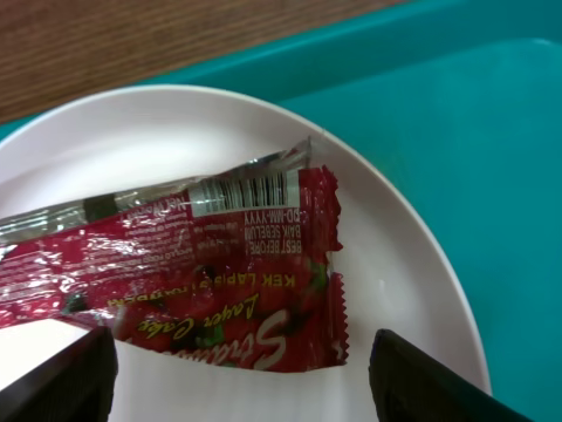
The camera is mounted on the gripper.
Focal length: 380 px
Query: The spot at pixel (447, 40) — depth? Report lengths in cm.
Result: 12.6 cm.
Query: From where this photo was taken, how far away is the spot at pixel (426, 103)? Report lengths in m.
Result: 0.130 m.
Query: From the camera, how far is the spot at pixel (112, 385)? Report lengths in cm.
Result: 9.1 cm.
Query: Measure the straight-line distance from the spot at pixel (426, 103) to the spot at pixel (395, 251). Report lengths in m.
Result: 0.052 m.
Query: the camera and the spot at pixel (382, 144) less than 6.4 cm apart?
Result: No.
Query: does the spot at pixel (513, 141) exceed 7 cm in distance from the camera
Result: Yes.
